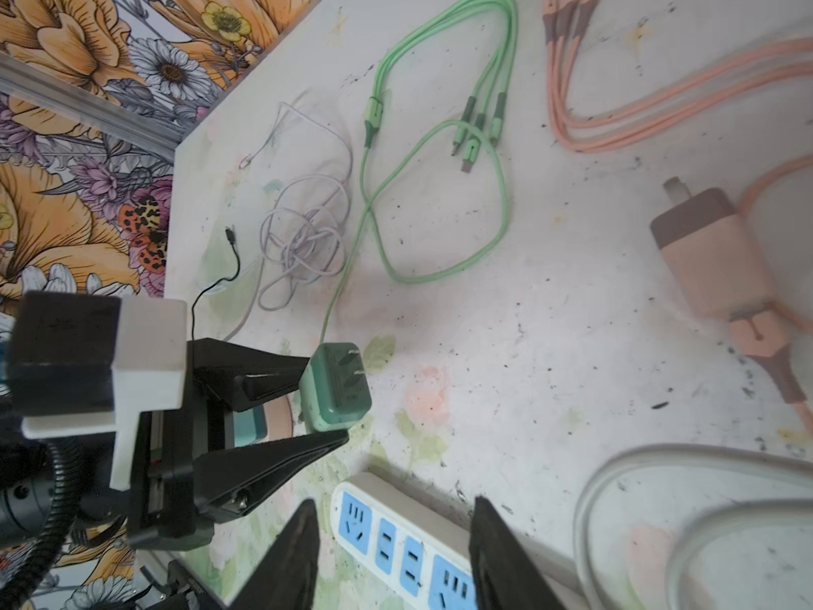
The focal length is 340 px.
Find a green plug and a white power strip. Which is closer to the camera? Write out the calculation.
Green plug: pixel (334, 390), depth ≈ 18.8 cm
White power strip: pixel (411, 547), depth ≈ 23.7 cm
Compare the depths: 18.8 < 23.7
Answer: green plug
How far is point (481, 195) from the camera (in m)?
0.26
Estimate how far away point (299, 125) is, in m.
0.42
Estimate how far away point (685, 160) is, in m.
0.18
